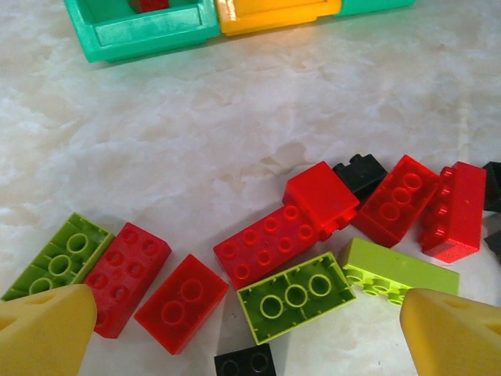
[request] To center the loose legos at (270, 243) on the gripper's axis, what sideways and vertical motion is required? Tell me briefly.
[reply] Go 1.4 cm to the right and 4.5 cm down.
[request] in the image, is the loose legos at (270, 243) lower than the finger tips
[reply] No.
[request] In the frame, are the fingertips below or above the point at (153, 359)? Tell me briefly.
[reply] The fingertips appear above the point at (153, 359) in the frame.
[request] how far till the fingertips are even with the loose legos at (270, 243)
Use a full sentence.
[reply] To be level with the loose legos at (270, 243), the gripper must still advance 9.3 cm.
